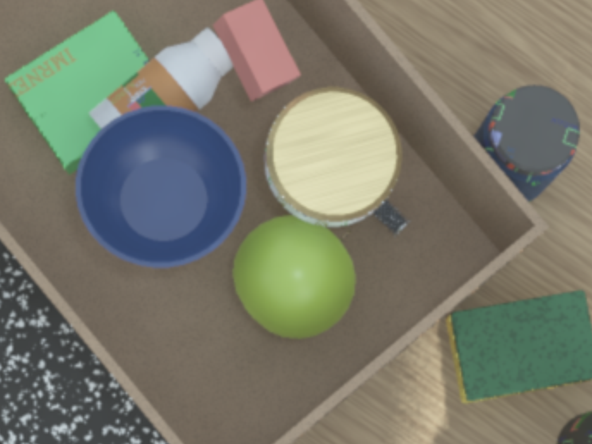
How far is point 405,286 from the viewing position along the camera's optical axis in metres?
1.08

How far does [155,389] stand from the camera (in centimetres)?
105.9

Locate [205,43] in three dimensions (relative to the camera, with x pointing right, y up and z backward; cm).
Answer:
(-5.7, 11.4, -102.9)

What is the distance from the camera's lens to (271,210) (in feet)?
3.56

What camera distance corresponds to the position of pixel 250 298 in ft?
3.32

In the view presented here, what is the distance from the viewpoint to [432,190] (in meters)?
1.09

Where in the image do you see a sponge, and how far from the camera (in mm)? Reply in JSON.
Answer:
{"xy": [524, 346], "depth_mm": 1050}

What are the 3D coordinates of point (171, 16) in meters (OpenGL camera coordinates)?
(-0.085, 0.141, -1.105)

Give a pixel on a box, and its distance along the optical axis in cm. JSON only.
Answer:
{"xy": [76, 85], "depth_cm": 106.6}

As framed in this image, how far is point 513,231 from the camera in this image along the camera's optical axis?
1.02 meters

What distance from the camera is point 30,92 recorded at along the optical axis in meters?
1.06

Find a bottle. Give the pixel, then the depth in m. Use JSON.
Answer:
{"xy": [171, 80], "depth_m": 1.020}

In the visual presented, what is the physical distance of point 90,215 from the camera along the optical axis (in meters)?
0.99
